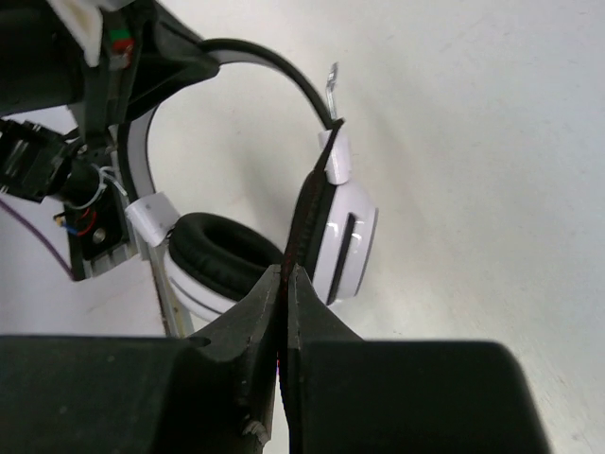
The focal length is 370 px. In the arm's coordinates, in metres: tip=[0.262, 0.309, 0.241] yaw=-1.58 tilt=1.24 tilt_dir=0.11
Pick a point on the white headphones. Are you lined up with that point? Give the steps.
White headphones: at (217, 257)
Where the gripper would land if it went straight down: (370, 323)
Offset right in the picture: about -0.077 m
Offset up in the picture: about 0.031 m
Picture right, in the arm's axes = (cos(yaw), sin(yaw)) = (cos(-1.58), sin(-1.58)) = (-0.009, -1.000)
Picture up, in the arm's axes = (-sin(yaw), cos(yaw)) = (1.000, -0.009)
Move = offset right * picture right + offset up * picture up = -0.077 * (-0.009, -1.000) + 0.031 * (1.000, -0.009) = (0.032, 0.077) m
New position = tip + move = (0.262, 0.309) + (0.032, 0.077) = (0.294, 0.386) m
Length of the move = sqrt(0.032^2 + 0.077^2) = 0.083 m
Lined up (within 0.02 m)? 0.083 >= 0.02, so no
